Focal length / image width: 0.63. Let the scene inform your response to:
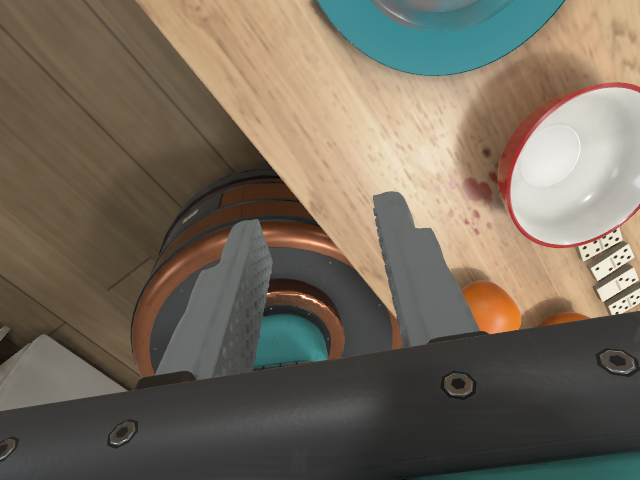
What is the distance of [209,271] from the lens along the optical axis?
12.4cm

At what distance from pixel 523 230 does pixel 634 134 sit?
5.28 inches

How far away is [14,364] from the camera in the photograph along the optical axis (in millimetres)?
1170

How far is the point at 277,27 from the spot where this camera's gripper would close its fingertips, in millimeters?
247

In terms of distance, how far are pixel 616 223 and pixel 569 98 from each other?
14.1 centimetres

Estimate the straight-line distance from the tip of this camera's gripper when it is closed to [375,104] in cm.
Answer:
25.0

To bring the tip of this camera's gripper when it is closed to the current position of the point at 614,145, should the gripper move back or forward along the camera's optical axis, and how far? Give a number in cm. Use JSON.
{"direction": "forward", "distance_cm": 24.1}

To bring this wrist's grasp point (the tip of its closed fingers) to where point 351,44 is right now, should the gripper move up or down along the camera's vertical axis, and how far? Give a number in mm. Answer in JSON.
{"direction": "up", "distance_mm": 159}

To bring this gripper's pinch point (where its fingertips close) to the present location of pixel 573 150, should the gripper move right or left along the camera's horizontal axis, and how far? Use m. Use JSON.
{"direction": "right", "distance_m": 0.250}

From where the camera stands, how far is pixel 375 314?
0.865 metres

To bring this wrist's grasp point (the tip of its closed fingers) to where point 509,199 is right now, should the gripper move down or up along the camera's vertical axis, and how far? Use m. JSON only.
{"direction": "up", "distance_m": 0.032}

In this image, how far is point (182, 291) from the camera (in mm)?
780

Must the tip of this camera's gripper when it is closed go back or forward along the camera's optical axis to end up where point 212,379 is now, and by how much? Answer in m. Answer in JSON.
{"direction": "back", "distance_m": 0.084}

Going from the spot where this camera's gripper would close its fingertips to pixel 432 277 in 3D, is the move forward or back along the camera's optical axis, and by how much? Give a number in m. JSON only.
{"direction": "back", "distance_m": 0.055}

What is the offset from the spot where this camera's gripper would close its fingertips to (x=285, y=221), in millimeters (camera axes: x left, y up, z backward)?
(65, 31, -624)

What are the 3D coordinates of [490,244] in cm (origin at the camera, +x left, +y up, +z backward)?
(-18.7, -0.5, -45.1)

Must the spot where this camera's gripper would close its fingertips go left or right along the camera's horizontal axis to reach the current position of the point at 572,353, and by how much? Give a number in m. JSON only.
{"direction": "right", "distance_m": 0.035}

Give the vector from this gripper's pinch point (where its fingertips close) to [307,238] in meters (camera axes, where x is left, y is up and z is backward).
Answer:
(0.024, -0.001, -0.617)

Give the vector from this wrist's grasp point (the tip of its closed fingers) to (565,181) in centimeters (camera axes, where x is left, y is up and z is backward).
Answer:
(-24.9, 5.6, -26.5)

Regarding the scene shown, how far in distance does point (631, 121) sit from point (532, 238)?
5.30 inches
